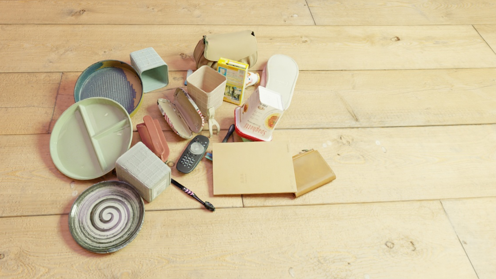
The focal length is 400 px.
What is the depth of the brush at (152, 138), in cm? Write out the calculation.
Edge pixels: (145, 115), (164, 162)
Actual size across the line of sight ~ 13.5 cm
Apparent size = sqrt((164 - 145)**2 + (162 - 115)**2) = 51 px
Distance from the camera = focal length * actual size / apparent size = 400 * 13.5 / 51 = 105.9 cm
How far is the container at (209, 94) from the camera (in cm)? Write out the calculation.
Edge pixels: (193, 72), (221, 104)
Actual size across the line of sight ~ 12.6 cm
Apparent size = sqrt((221 - 193)**2 + (104 - 72)**2) = 43 px
Distance from the camera = focal length * actual size / apparent size = 400 * 12.6 / 43 = 117.2 cm
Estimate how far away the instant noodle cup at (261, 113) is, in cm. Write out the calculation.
Edge pixels: (259, 85), (259, 141)
Actual size across the line of sight ~ 15.2 cm
Apparent size = 141 - 85 = 56 px
Distance from the camera = focal length * actual size / apparent size = 400 * 15.2 / 56 = 108.6 cm
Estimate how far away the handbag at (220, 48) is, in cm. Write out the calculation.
Edge pixels: (193, 51), (257, 49)
Actual size across the line of sight ~ 20.2 cm
Apparent size = sqrt((257 - 193)**2 + (51 - 49)**2) = 64 px
Distance from the camera = focal length * actual size / apparent size = 400 * 20.2 / 64 = 126.2 cm
